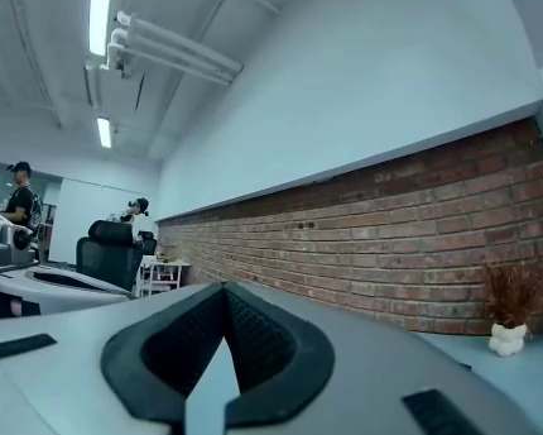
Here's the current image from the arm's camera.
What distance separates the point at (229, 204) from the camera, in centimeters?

Around 174.8 centimeters.

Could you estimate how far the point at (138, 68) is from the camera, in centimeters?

Around 152.7 centimeters.

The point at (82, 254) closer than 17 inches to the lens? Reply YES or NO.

NO.

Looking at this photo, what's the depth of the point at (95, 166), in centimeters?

Around 314.2 centimeters.

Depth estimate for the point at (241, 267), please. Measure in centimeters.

Around 149.0 centimeters.

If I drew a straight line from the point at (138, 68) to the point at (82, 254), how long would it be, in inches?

Around 88.3 inches.

